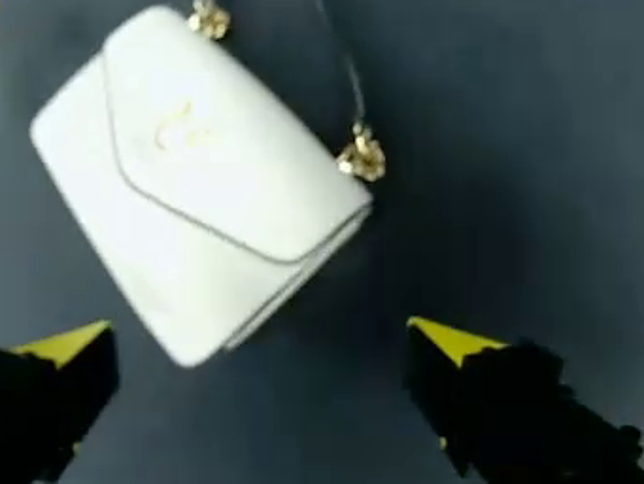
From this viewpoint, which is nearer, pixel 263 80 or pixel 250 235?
pixel 250 235

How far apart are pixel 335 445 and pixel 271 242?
5.75 inches

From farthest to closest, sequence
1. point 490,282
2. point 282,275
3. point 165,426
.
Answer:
point 165,426 → point 490,282 → point 282,275

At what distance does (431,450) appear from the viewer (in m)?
0.228

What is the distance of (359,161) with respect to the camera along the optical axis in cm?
22.5

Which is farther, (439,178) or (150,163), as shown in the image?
(439,178)

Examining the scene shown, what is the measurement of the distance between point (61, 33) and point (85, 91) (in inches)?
6.08

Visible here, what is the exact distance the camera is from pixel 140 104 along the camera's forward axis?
0.677ft

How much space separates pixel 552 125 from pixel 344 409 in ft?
0.715

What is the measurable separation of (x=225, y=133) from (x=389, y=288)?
129 millimetres

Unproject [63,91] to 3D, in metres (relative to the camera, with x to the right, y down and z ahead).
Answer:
(-0.178, -0.100, 0.221)

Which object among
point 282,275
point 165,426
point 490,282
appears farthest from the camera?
point 165,426

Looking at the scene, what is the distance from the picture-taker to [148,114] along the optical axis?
205 mm

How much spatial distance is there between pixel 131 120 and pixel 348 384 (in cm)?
20.7

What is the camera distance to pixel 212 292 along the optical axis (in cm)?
19.7

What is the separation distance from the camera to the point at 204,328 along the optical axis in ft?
0.645

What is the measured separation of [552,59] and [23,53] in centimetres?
48.0

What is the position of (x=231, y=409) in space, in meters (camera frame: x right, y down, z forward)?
(-0.057, 0.115, 0.252)

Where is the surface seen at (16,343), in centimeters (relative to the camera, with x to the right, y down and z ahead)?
(-28.0, 11.0, 29.1)

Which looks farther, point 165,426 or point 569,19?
point 165,426

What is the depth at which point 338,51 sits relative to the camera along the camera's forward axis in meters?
0.242

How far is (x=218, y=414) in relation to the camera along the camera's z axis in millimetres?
253

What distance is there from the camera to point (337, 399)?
240 mm
